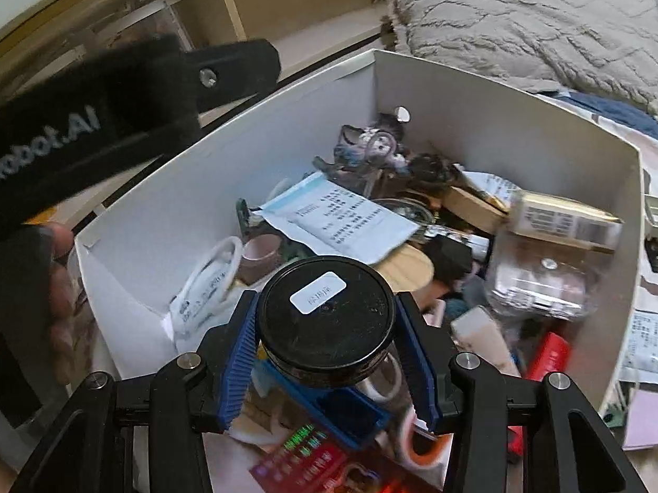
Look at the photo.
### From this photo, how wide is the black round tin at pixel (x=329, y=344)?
~4.4 cm

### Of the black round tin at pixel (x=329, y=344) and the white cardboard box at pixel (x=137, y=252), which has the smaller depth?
the black round tin

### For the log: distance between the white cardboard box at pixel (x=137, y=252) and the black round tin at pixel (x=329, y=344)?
~17.0 cm

